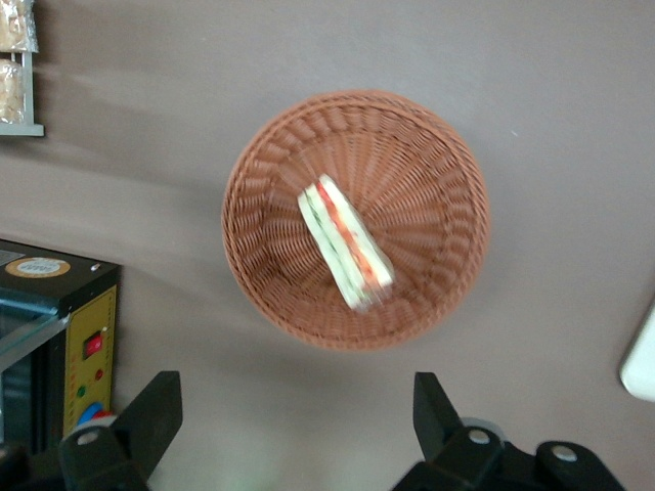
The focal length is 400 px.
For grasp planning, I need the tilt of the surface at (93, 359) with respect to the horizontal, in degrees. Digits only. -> 89
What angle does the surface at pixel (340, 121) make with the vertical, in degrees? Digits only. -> 35
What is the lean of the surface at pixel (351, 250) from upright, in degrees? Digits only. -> 51
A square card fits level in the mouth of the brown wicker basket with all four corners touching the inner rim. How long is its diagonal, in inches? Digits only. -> 10.8
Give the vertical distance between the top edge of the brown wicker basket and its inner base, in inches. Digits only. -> 1.6
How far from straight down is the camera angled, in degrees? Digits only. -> 15
